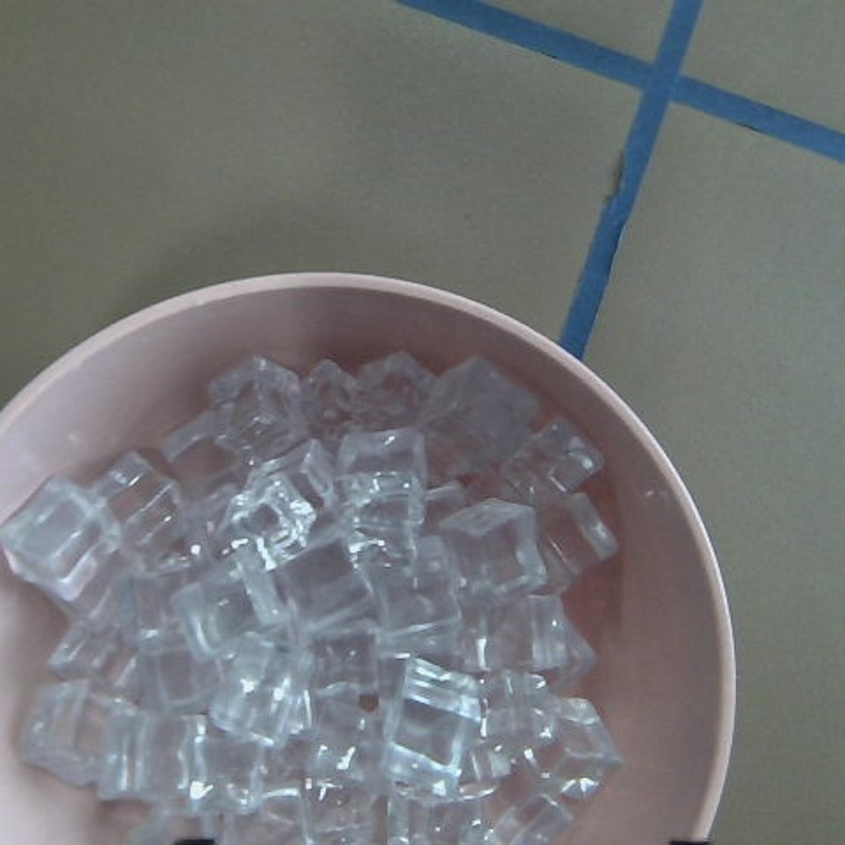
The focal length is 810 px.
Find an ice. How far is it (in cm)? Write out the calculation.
Location: (490, 536)
Edges: (479, 502), (512, 599)
Size in the image = sqrt((512 - 479)^2 + (599 - 502)^2) = 102 px
True size ≈ 3.0 cm
Depth = focal length * true size / size in the image = 810 * 3.0 / 102 = 23.8 cm
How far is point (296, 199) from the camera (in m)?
0.287
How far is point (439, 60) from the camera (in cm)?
28.9
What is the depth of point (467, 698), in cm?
23.3
